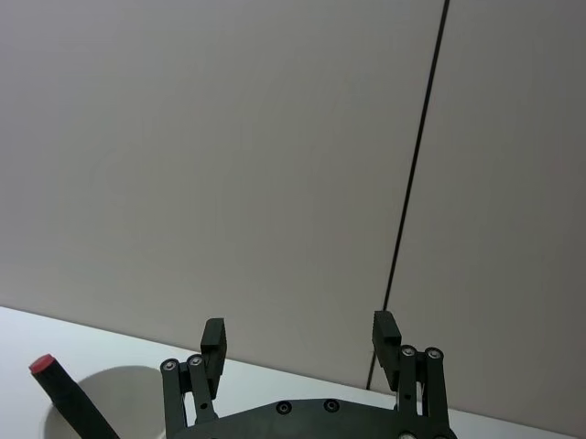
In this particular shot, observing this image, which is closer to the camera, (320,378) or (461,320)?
(461,320)

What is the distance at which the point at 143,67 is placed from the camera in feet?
1.206

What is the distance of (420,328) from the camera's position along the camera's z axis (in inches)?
15.68

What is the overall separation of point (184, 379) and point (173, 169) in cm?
29.8

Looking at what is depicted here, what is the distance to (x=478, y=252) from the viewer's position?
1.175 ft

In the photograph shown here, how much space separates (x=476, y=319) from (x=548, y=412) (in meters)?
0.143

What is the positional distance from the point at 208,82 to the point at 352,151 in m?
0.159

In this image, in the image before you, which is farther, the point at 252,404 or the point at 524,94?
the point at 252,404

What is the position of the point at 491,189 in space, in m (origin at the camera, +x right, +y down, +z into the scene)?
(0.188, -0.028, 0.337)

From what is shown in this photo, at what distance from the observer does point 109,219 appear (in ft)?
1.435

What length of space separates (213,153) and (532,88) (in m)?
0.301

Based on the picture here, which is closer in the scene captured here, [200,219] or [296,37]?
[296,37]

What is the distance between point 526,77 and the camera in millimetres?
302

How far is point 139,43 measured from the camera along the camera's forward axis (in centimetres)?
36.0

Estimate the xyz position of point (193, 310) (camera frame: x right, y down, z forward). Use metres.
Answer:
(-0.123, 0.115, 0.456)

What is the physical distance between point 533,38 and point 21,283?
0.654m

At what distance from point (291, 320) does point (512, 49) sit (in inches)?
13.65

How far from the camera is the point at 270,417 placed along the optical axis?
102mm

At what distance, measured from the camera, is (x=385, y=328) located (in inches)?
5.97

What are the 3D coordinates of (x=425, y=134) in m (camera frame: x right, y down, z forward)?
(0.125, -0.079, 0.334)

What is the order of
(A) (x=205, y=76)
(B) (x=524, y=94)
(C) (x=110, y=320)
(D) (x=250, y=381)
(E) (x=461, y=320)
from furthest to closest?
(C) (x=110, y=320) > (D) (x=250, y=381) > (E) (x=461, y=320) > (A) (x=205, y=76) > (B) (x=524, y=94)

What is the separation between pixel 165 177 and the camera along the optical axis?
404 millimetres

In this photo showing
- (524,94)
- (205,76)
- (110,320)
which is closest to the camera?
(524,94)
